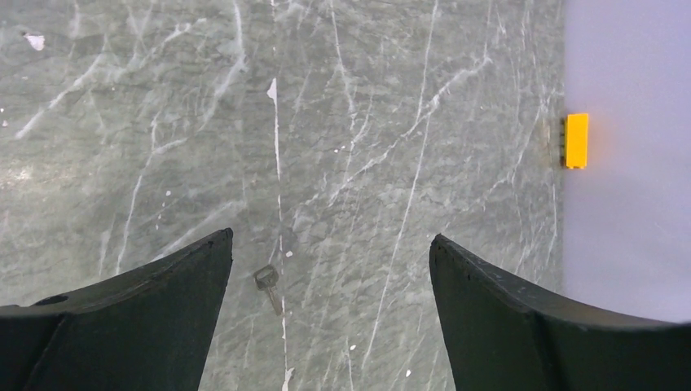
the yellow block distance from viewpoint = 64.9 centimetres
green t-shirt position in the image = not in frame
small loose key (x, y) = (266, 279)
